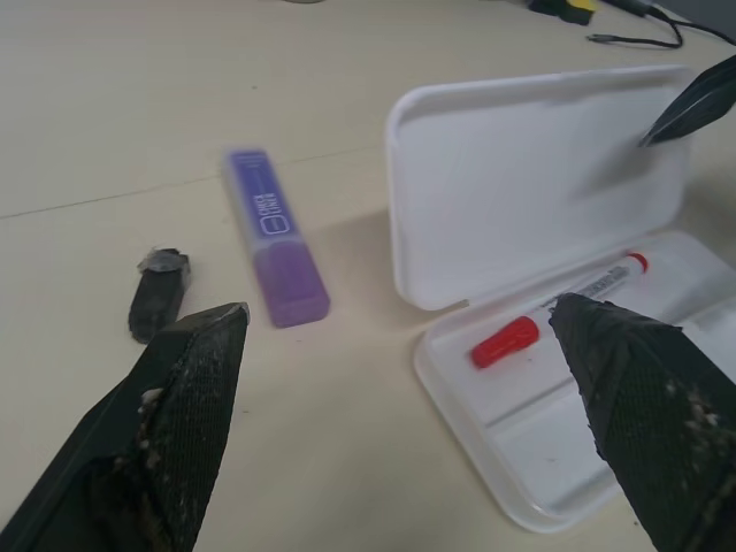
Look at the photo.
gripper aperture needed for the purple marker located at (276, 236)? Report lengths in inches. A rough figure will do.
Something like 1 in.
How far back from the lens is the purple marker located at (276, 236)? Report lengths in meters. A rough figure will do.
Estimated at 0.22 m.
